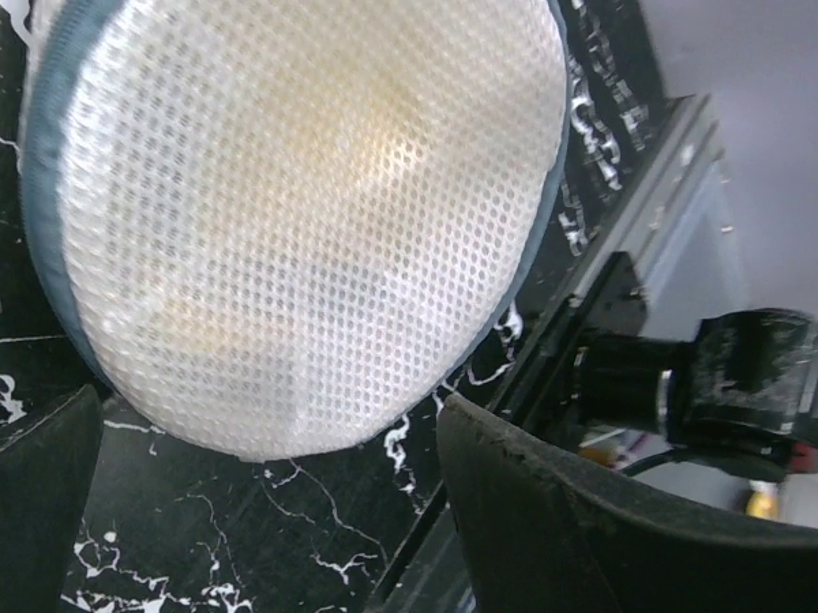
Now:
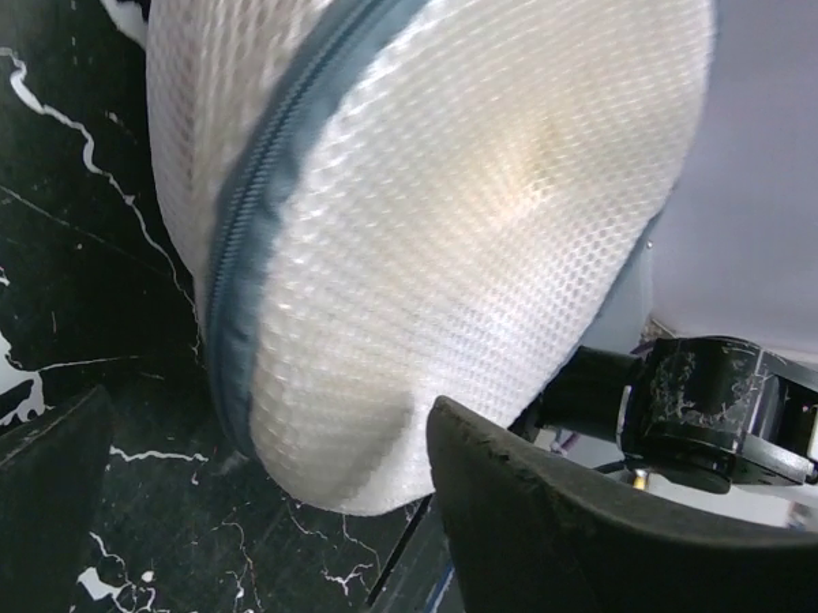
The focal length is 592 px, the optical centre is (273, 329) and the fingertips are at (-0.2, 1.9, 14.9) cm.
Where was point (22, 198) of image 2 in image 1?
out of view
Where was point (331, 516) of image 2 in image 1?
[317, 500]
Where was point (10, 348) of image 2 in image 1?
out of view
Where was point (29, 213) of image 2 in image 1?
out of view
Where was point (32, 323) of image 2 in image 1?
out of view
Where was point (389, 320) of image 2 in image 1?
[243, 270]
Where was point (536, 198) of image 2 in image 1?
[409, 157]
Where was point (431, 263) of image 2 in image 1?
[282, 219]
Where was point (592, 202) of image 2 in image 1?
[477, 158]
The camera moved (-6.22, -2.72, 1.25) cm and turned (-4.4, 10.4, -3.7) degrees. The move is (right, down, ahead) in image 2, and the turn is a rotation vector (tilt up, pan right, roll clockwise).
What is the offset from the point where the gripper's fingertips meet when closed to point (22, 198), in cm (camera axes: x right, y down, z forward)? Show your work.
In image 1: out of view, so can't triangulate
Depth ≈ 14.7 cm
Right of the camera = (x − centre x) × depth ÷ focal length = (22 − 273) × 14.7 ÷ 592 = -6.2 cm
Down from the camera = (y − centre y) × depth ÷ focal length = (198 − 329) × 14.7 ÷ 592 = -3.3 cm
Offset = (right, down, depth) − fingertips = (-6.2, -3.3, 14.7) − (-0.2, 1.9, 14.9) = (-6.0, -5.2, -0.2) cm
Would closing now pinch that exact spot? no
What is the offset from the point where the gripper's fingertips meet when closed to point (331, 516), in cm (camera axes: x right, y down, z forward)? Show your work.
In image 1: (317, 500)
Lens distortion: small
Corrected for the turn = (317, 500) rotated by (4.4, -10.4, 3.7) degrees = (200, 451)
Parallax in x = 200 − 331 = -131 px
Pixels from centre = 200 − 273 = -73 px
Depth = (focal length × move right − pixels from centre × move ahead) ÷ parallax = (592 × (-6.22) − (-73) × 1.25) ÷ (-131) = (-3682.24 − (-91.25)) ÷ (-131) = -3590.99 ÷ (-131) = 27.4 cm
Right of the camera = (x − centre x) × depth ÷ focal length = (331 − 273) × 27.4 ÷ 592 = 2.7 cm
Down from the camera = (y − centre y) × depth ÷ focal length = (516 − 329) × 27.4 ÷ 592 = 8.7 cm
Offset = (right, down, depth) − fingertips = (2.7, 8.7, 27.4) − (-0.2, 1.9, 14.9) = (2.9, 6.8, 12.5) cm
Would closing now pinch that exact spot? no
